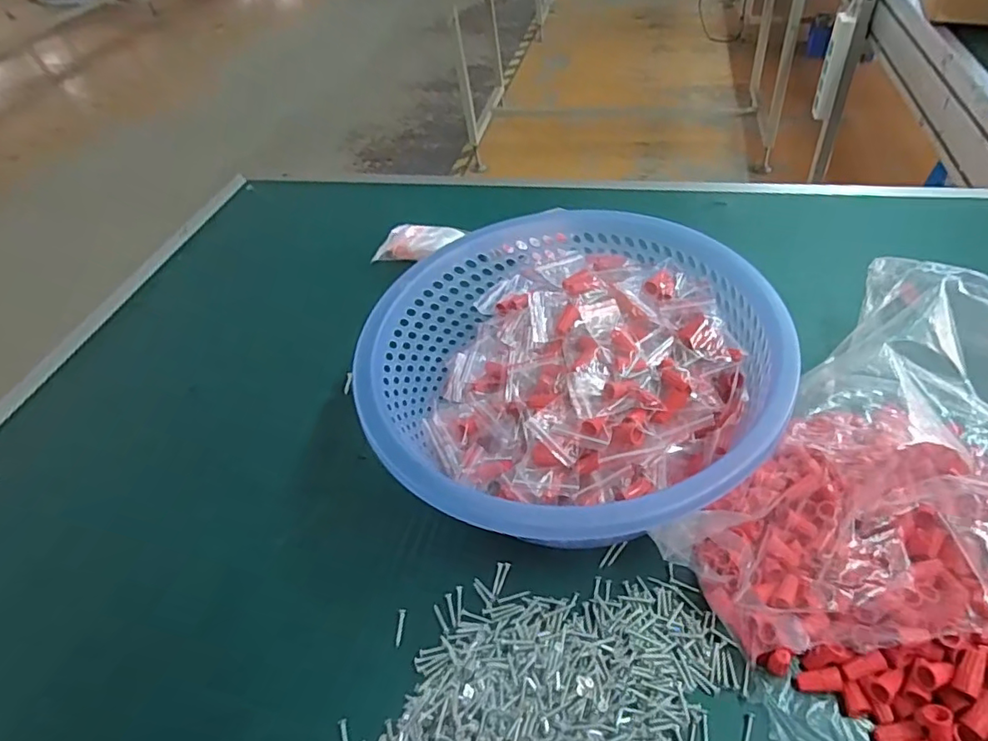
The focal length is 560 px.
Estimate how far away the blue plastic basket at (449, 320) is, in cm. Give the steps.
Opposite edges: (351, 376), (799, 376)
Real size ≈ 32.5 cm
Apparent size = 799 - 351 = 448 px
Distance from the camera = focal length * real size / apparent size = 560 * 32.5 / 448 = 40.6 cm
